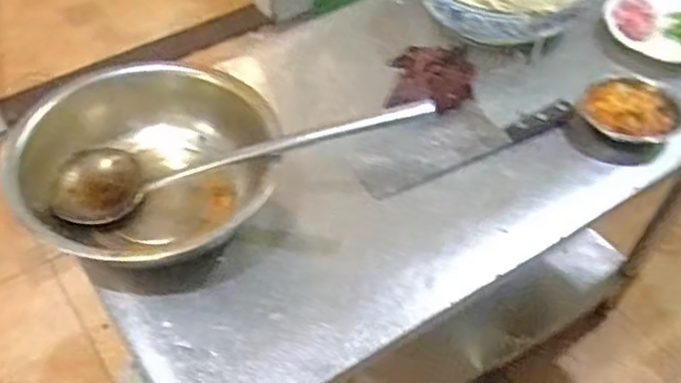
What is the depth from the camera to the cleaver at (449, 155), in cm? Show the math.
Edge pixels: (362, 185), (565, 100)
Physical size across the line of sight ≈ 33.4 cm
Apparent size = √((565 - 362)² + (185 - 100)²) = 220 px
Focal length ≈ 660 px
Distance from the camera = focal length × physical size / apparent size = 660 × 33.4 / 220 = 100.2 cm
